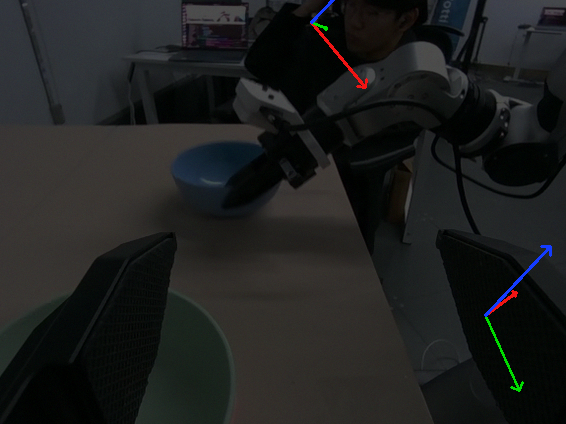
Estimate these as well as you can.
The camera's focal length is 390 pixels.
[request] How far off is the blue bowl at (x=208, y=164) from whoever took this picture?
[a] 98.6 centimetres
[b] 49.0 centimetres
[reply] [b] 49.0 centimetres
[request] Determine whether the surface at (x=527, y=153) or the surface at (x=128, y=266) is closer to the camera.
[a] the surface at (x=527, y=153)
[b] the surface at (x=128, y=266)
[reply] [b] the surface at (x=128, y=266)
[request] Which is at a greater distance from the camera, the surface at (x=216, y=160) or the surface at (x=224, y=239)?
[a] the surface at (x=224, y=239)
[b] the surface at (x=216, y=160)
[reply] [b] the surface at (x=216, y=160)
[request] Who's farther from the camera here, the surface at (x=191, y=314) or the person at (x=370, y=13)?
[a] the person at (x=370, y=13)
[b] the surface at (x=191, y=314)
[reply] [a] the person at (x=370, y=13)
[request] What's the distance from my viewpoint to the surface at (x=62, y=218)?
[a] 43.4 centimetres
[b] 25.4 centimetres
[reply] [a] 43.4 centimetres
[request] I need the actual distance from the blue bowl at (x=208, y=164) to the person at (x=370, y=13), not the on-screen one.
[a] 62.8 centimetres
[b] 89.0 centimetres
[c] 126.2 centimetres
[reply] [a] 62.8 centimetres
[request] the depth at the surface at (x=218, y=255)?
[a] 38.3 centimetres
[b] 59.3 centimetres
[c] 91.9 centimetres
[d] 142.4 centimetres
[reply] [a] 38.3 centimetres
